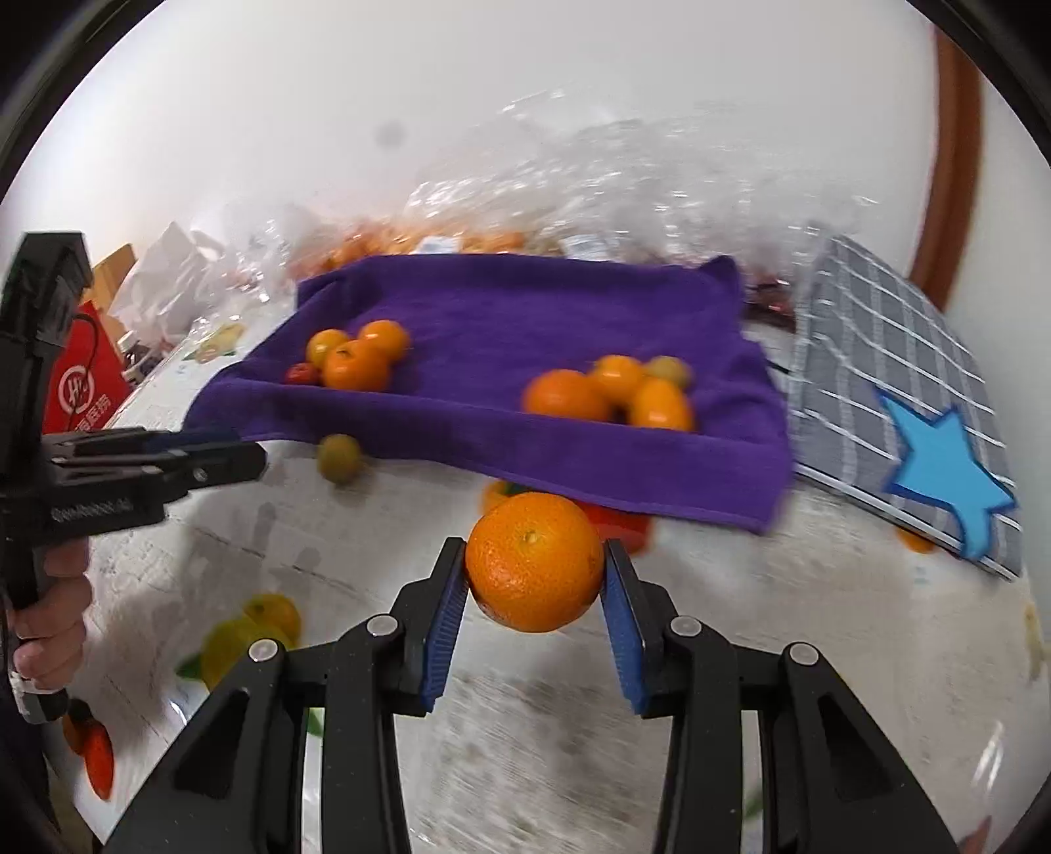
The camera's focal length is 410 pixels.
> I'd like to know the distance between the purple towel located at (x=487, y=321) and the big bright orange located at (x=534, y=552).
The purple towel located at (x=487, y=321) and the big bright orange located at (x=534, y=552) sit about 24.5 centimeters from each other.
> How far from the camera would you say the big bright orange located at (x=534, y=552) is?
The range from the camera to the big bright orange located at (x=534, y=552) is 10.1 centimeters.
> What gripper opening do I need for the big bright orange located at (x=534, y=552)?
The width of the big bright orange located at (x=534, y=552) is 3.7 centimeters.
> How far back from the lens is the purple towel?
In this image, the depth of the purple towel is roughly 30.8 centimeters.
